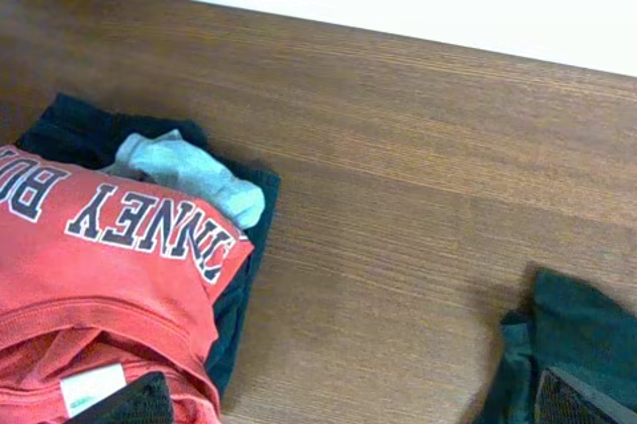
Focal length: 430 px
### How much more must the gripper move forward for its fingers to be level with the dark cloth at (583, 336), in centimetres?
22.4

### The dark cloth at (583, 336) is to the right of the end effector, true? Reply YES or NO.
YES

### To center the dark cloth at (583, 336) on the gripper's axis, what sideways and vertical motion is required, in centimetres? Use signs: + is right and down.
[19.4, 16.5]

